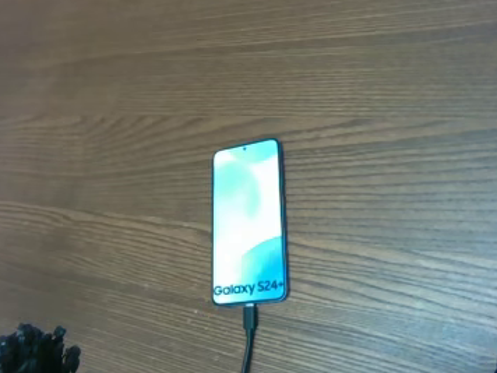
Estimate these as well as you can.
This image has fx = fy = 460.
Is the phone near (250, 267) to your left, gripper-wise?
yes
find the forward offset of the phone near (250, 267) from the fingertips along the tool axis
around 278 millimetres
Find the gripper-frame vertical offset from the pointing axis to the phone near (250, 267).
171 millimetres down
